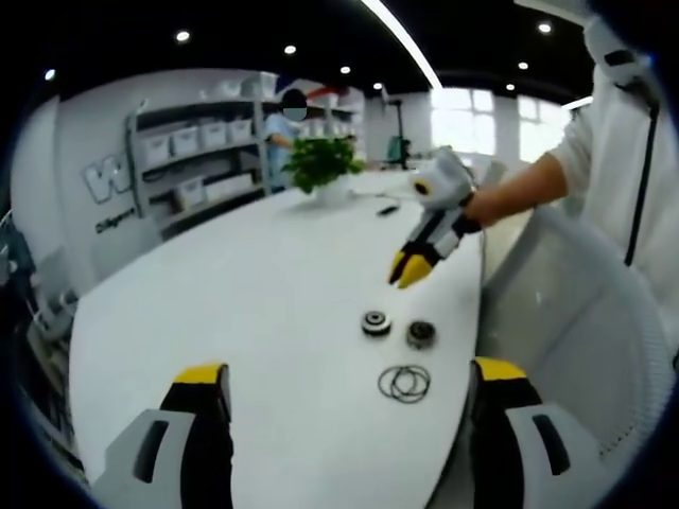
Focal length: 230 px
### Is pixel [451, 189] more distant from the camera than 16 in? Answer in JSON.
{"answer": false}

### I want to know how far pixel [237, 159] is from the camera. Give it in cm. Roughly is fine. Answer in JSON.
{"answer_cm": 252}

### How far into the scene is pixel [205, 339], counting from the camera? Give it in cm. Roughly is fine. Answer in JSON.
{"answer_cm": 31}

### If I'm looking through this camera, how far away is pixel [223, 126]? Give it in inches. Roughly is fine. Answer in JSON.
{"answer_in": 69}

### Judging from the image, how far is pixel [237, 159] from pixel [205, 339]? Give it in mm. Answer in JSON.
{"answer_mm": 2916}

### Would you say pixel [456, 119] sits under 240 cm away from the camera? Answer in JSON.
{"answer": false}

